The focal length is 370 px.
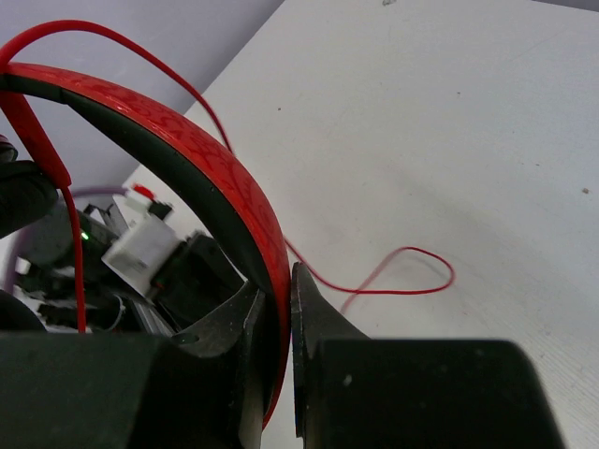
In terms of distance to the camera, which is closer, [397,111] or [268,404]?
[268,404]

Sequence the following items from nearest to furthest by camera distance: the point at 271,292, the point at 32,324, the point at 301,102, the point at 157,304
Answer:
the point at 271,292
the point at 32,324
the point at 157,304
the point at 301,102

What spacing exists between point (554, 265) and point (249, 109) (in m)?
0.567

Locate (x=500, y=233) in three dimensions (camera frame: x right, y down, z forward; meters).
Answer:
(0.227, 0.004, 0.412)

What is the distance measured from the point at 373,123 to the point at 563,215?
0.926ft

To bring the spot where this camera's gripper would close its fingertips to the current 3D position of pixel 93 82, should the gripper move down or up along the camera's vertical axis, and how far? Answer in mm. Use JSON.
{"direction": "up", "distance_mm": 59}

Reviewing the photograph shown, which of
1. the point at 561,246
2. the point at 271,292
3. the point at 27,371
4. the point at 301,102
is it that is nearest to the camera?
the point at 27,371

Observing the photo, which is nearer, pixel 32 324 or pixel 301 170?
pixel 32 324

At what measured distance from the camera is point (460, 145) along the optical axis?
476 mm

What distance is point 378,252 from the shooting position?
47.4 centimetres

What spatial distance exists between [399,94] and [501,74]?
13.8cm

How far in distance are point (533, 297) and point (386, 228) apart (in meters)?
0.182

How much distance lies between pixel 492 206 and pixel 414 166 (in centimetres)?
11.5

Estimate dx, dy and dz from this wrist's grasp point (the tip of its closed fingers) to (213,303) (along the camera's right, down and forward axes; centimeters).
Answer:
(-7.3, 5.1, 18.9)

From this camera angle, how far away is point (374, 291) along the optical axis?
17.94 inches

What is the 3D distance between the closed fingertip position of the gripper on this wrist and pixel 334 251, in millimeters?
360

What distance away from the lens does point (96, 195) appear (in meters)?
0.837

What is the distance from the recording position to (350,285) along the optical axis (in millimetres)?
475

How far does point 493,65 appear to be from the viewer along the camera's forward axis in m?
0.497

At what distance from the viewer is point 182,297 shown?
0.316 metres

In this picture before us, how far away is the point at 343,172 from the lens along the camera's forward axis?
0.549m

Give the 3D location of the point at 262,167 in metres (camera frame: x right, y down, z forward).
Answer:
(-0.065, -0.108, 0.636)

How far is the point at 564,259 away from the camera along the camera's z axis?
372mm

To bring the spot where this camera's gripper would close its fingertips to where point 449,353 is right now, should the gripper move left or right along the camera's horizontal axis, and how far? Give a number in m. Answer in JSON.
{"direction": "right", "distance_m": 0.020}

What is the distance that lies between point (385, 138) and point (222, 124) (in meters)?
0.356

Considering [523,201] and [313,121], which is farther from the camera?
[313,121]

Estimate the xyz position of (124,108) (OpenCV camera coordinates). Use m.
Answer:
(-0.049, -0.033, 0.100)
